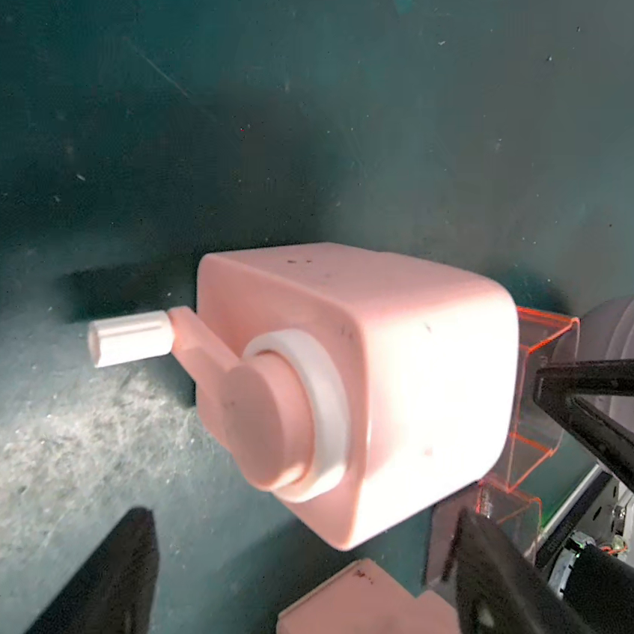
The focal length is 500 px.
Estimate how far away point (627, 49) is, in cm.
33.7
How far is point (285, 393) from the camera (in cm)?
10.3
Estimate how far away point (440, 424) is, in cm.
11.8
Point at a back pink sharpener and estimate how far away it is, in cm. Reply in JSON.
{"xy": [345, 352], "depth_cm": 10.6}
